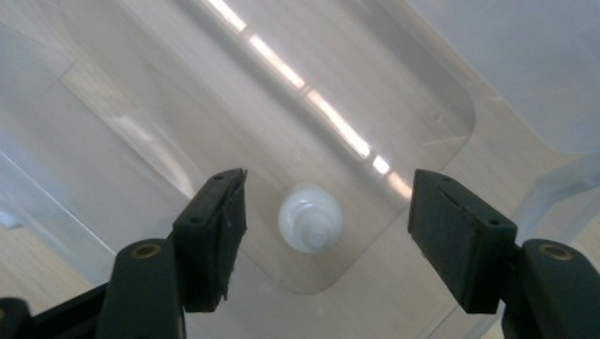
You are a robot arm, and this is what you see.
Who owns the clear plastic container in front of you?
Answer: Can't tell from the photo.
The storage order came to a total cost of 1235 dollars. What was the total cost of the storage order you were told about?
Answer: 1235 dollars
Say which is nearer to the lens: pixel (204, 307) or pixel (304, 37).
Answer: Of pixel (204, 307) and pixel (304, 37), the camera is closer to pixel (204, 307).
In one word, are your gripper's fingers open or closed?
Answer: Open
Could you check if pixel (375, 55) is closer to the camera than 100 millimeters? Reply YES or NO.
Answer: NO
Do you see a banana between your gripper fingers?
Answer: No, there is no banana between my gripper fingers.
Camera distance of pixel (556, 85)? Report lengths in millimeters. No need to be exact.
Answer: The depth at pixel (556, 85) is 204 millimeters.
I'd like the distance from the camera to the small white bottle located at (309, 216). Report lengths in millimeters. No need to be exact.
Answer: The distance between the lens and the small white bottle located at (309, 216) is 136 millimeters.
